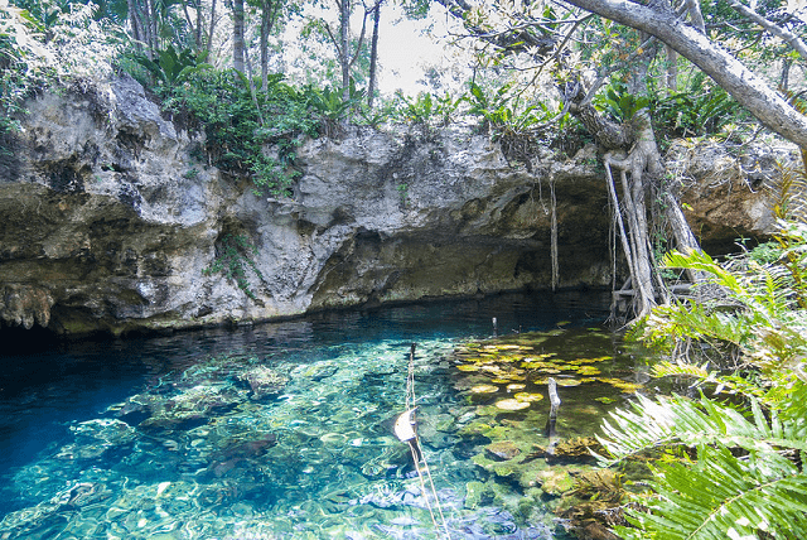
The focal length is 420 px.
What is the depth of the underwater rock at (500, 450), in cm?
377.9
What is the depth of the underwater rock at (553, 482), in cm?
327.1
